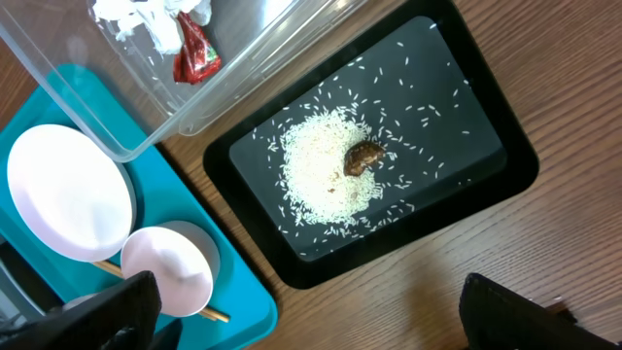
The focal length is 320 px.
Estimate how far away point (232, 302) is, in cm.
42.1
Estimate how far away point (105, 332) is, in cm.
7.1
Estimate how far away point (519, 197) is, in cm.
30.7
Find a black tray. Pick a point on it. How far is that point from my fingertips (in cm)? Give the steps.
Where the fingertips would meet: at (307, 289), depth ≈ 9.5 cm
Black tray: at (473, 139), depth ≈ 29.9 cm
Ahead = object depth - fingertip depth = 29.9 - 9.5 = 20.4 cm
Right of the fingertips ≈ 15.8 cm
Down from the fingertips ≈ -6.8 cm
Straight-line distance = √(ahead² + right² + down²) = √(20.4² + 15.8² + (-6.8)²) = 26.7 cm
